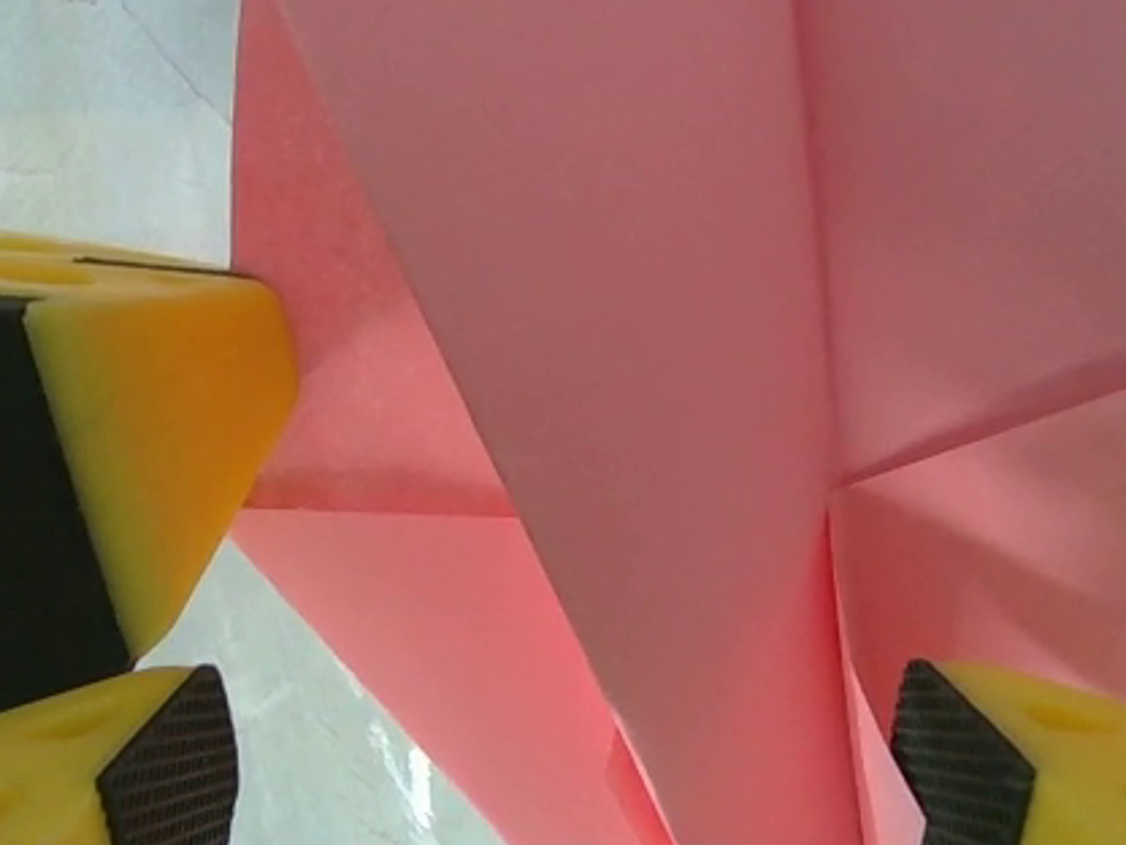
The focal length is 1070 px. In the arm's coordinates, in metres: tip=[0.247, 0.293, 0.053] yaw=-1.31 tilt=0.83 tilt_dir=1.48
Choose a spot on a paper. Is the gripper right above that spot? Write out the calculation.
Paper: at (843, 158)
Going straight down, the gripper lands at: (793, 589)
Gap right in the image ~ -0.001 m
Gap up in the image ~ 0.047 m
Image right, in the arm's axes = (cos(yaw), sin(yaw)) = (cos(-1.31), sin(-1.31)) = (0.258, -0.966)
Image up, in the arm's axes = (-sin(yaw), cos(yaw)) = (0.966, 0.258)
Move = gap right * image right + gap up * image up = -0.001 * (0.258, -0.966) + 0.047 * (0.966, 0.258) = (0.045, 0.013) m
Goal = tip + move = (0.247, 0.293) + (0.045, 0.013) = (0.292, 0.306) m
Length of the move = sqrt(0.045**2 + 0.013**2) = 0.047 m
Lined up (within 0.02 m)? 0.047 >= 0.02, so no
